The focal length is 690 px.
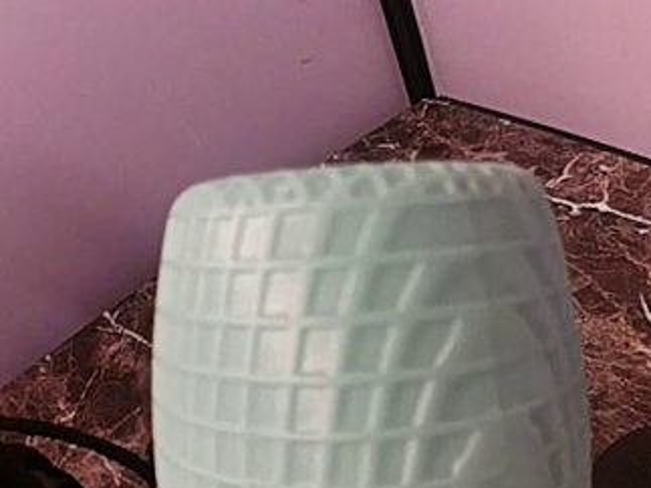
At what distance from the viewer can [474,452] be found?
0.05 m

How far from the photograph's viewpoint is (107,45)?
71.9 cm

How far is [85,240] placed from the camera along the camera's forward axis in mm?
780

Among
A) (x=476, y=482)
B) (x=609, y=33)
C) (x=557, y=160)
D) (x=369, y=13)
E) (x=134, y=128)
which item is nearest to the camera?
(x=476, y=482)

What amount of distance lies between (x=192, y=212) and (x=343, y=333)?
1.9 centimetres

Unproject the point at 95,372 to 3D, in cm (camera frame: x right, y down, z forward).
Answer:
(-24.0, 13.0, 68.4)

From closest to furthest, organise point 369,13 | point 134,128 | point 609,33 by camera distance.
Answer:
1. point 609,33
2. point 134,128
3. point 369,13

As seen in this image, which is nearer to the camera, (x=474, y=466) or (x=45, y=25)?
(x=474, y=466)

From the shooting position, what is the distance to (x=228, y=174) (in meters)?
0.86

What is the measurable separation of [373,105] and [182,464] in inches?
36.58

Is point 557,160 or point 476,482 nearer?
point 476,482

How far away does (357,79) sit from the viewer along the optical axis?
0.93 m

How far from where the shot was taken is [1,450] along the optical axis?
0.614 ft

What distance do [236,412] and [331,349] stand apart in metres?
0.01

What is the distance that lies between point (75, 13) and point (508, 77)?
515 mm

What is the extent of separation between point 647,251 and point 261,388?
0.59 meters

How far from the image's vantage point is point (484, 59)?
2.757 ft

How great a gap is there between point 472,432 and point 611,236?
0.60 m

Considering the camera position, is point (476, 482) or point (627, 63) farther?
point (627, 63)

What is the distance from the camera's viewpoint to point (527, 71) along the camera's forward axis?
2.576 ft

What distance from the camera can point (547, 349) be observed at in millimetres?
58

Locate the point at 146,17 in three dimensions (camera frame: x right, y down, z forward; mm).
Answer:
(-204, -255, 734)

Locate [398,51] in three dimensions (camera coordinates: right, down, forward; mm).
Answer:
(100, -272, 947)
